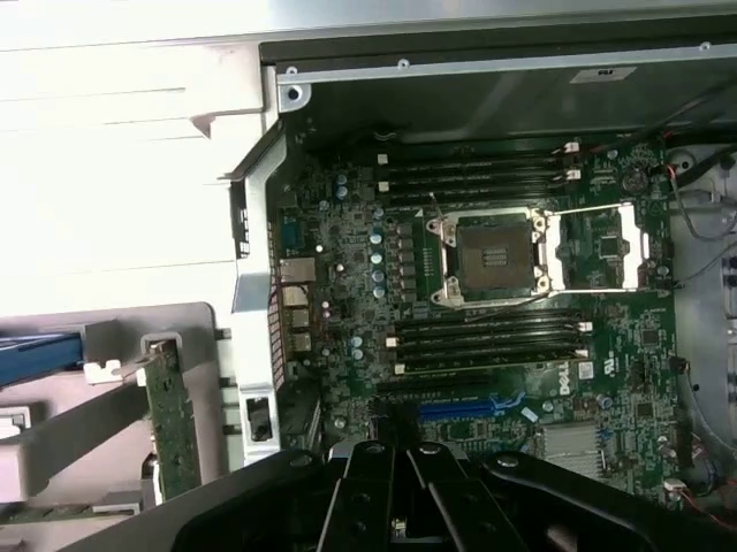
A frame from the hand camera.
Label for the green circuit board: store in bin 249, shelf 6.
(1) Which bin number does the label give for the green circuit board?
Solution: The label says the board goes in bin 249.
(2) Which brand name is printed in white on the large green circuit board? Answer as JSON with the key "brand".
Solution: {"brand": "DELL"}
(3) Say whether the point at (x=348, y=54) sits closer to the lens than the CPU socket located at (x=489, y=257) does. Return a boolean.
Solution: True
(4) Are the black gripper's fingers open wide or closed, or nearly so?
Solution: Closed or nearly closed
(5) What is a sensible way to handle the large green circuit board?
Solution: Hold it by its edges and avoid touching the exposed components and contacts.
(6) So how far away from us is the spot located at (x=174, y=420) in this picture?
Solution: Roughly 31.2 cm
